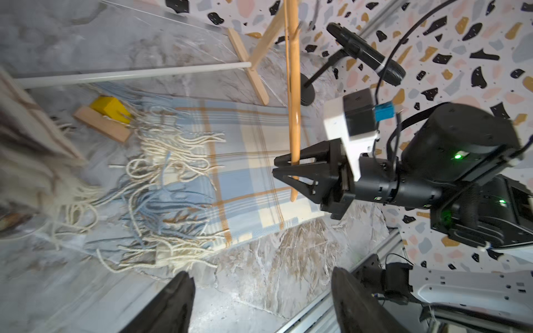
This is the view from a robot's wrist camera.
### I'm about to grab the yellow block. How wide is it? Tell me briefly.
Around 3.4 centimetres, I'd say.

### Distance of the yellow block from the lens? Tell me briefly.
It's about 30.9 centimetres away.

